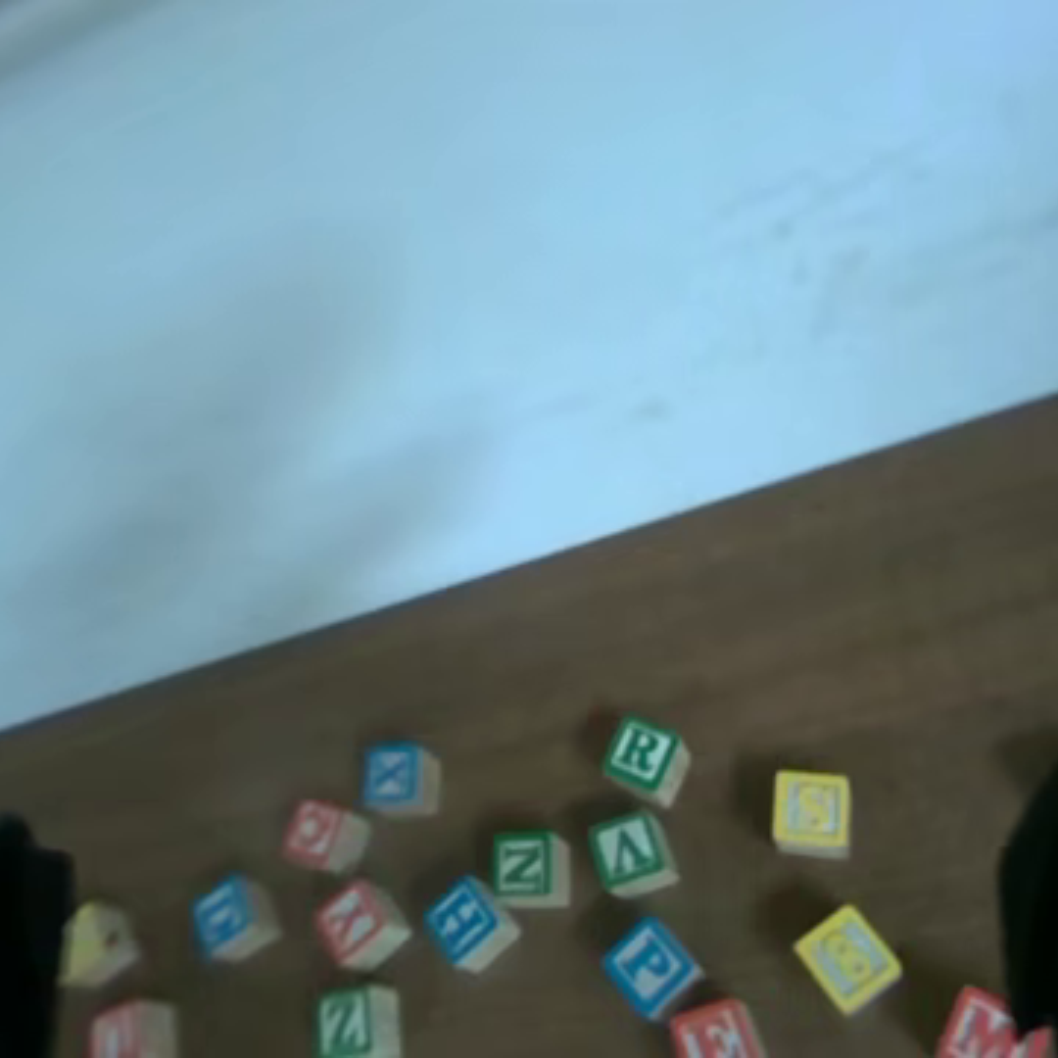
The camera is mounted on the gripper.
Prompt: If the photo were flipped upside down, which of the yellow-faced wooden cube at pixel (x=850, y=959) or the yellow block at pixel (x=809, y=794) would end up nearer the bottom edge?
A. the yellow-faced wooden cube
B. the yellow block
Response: B

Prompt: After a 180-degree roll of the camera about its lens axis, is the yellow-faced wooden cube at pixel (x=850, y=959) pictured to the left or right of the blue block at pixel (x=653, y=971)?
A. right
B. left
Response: B

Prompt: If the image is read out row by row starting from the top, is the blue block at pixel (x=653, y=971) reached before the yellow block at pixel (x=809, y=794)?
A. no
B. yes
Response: A

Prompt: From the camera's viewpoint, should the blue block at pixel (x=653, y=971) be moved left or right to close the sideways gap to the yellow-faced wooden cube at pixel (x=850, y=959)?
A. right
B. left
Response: A

